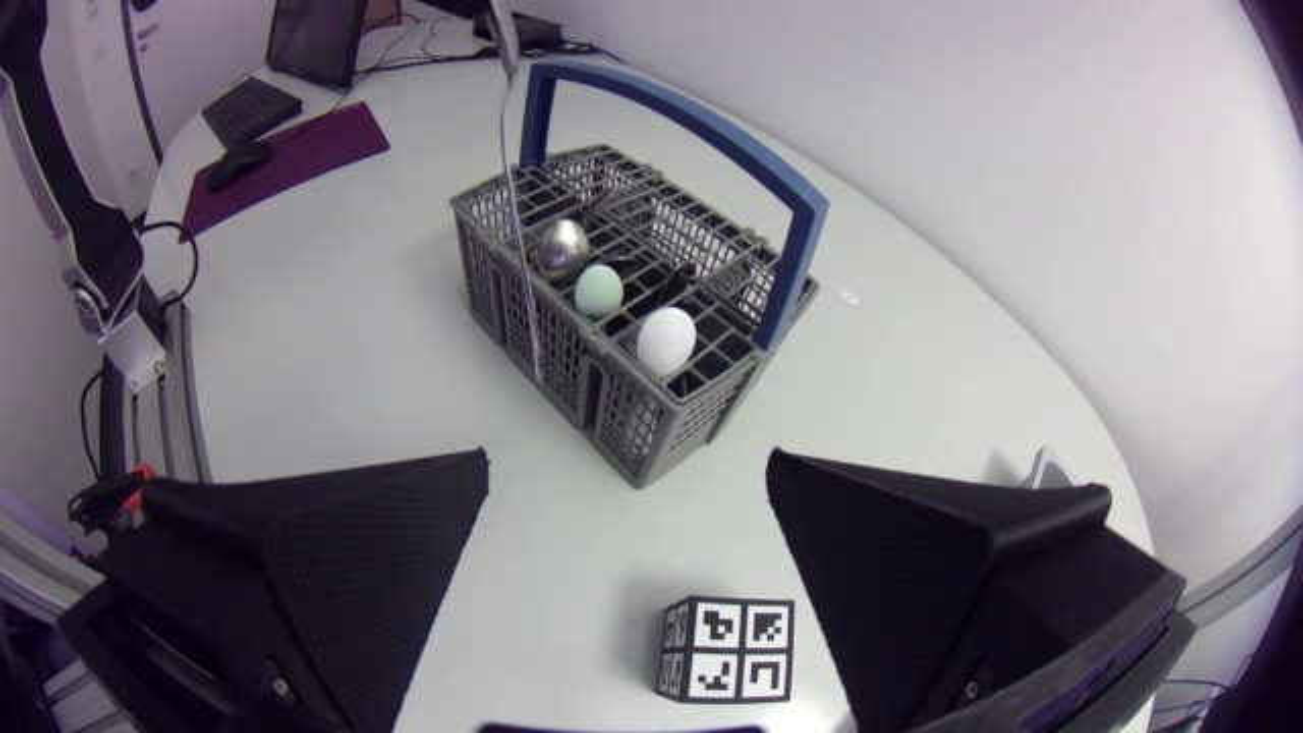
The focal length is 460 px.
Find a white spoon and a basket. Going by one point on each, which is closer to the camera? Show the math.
White spoon: pixel (666, 339), depth ≈ 21.1 cm
Basket: pixel (609, 408), depth ≈ 27.2 cm
Depths: 21.1 < 27.2
Closer: white spoon
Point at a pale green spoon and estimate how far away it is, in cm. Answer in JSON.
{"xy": [601, 290], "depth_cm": 22.6}
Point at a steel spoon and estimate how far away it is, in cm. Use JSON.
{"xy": [560, 247], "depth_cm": 24.4}
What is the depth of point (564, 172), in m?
0.332
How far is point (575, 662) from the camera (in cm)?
22.9
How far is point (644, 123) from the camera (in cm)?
67.4
